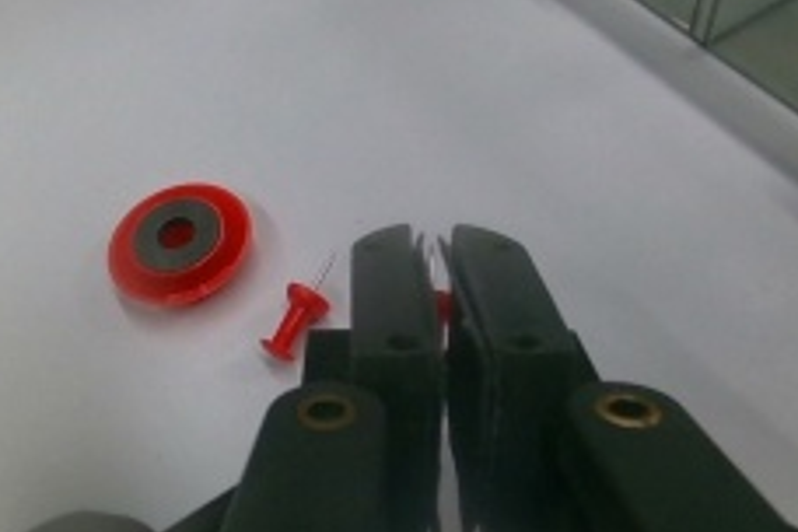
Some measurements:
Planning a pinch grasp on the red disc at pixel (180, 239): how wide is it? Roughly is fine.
Just about 0.03 m.
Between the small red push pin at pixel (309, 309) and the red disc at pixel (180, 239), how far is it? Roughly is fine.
Around 0.03 m, point to point.
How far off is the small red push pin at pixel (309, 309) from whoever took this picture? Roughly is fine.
About 0.14 m.
